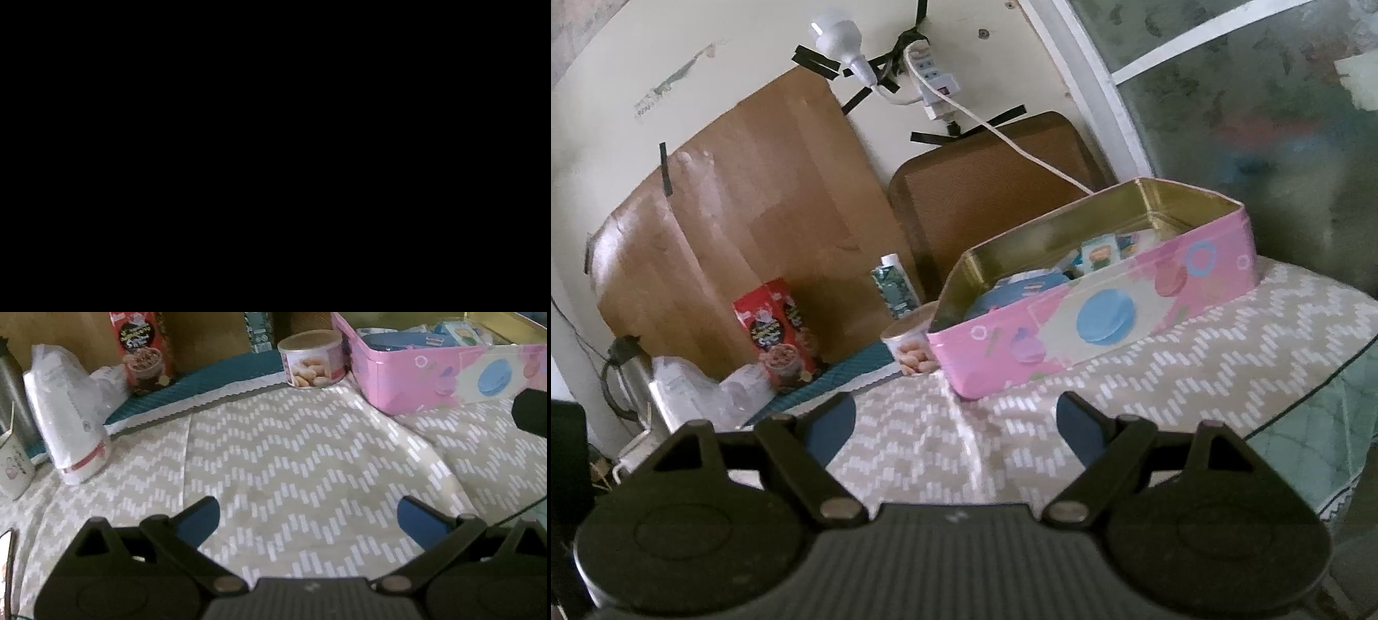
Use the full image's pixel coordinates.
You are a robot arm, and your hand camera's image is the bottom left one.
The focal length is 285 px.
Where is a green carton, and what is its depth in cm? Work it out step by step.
Position in the image: (257, 322)
Edge pixels: (245, 321), (269, 318)
Size in pixels = sqrt((269 - 245)**2 + (321 - 318)**2) = 24 px
Actual size ~ 4.6 cm
Distance from the camera = focal length * actual size / size in pixels = 285 * 4.6 / 24 = 54.6 cm
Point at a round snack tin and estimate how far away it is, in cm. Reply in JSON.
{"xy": [311, 362], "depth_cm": 33.4}
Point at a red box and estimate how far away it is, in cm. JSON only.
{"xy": [140, 342], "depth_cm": 41.6}
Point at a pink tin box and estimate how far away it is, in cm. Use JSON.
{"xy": [458, 375], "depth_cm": 25.8}
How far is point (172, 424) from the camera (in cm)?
33.3
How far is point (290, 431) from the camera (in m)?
0.283
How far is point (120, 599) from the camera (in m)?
0.044
